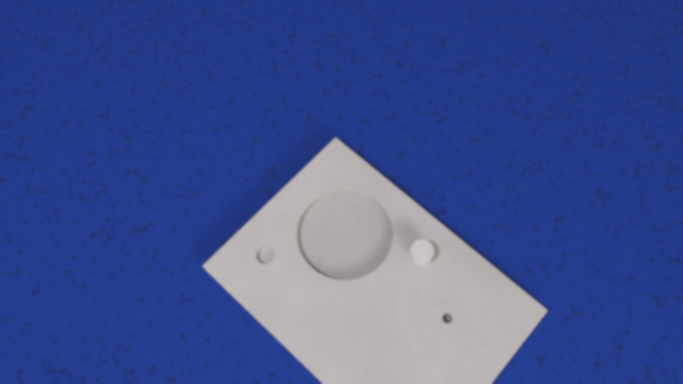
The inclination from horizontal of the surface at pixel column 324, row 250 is 0°.
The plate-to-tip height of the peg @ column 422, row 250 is 0.8 centimetres.
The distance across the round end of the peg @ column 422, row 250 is 1.2 centimetres.
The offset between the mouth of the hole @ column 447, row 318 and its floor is 0.6 centimetres.
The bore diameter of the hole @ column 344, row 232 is 5.2 centimetres.
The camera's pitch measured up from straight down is 22°.
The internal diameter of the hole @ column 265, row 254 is 1.0 centimetres.
